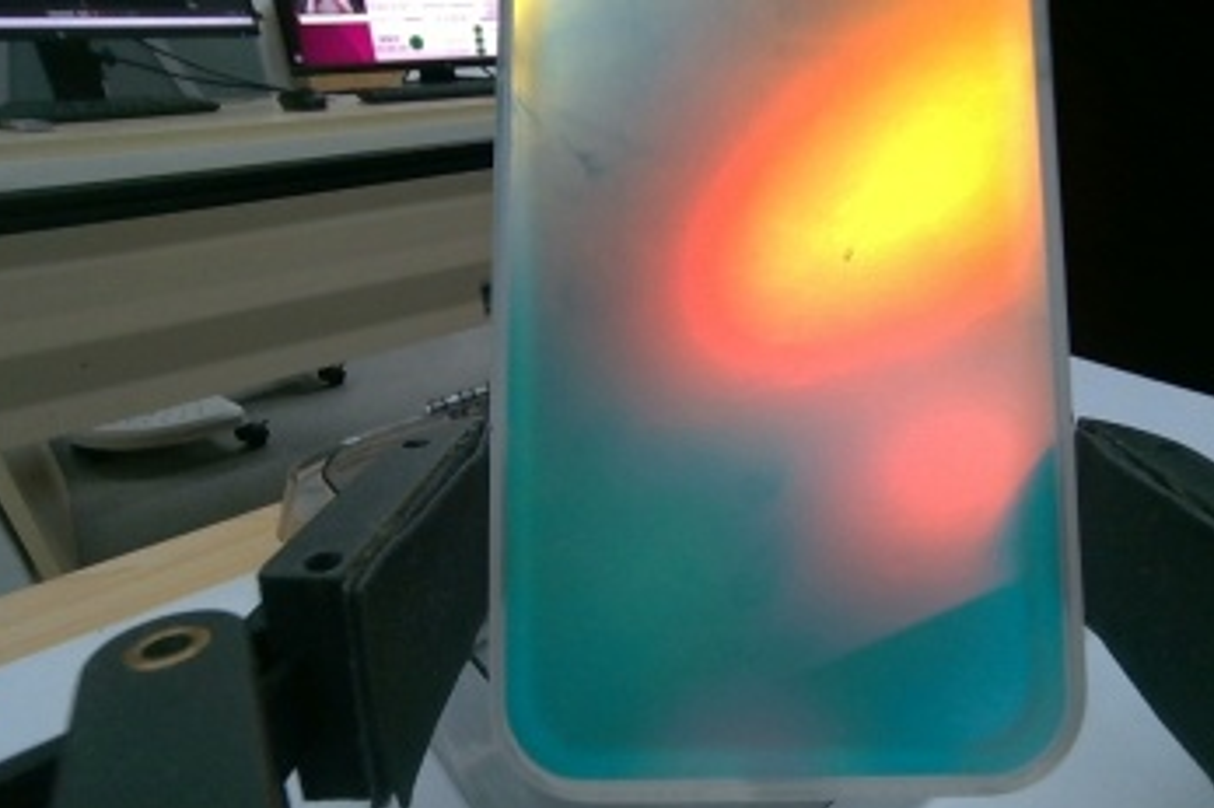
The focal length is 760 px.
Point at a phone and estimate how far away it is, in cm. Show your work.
Location: (785, 624)
Edge pixels: (495, 400), (1065, 400)
Apparent size = 1065 - 495 = 570 px
Actual size: about 6.5 cm
Distance from the camera = focal length * actual size / apparent size = 760 * 6.5 / 570 = 8.7 cm
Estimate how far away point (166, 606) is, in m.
0.341
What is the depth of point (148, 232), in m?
1.105
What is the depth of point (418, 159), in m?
1.032
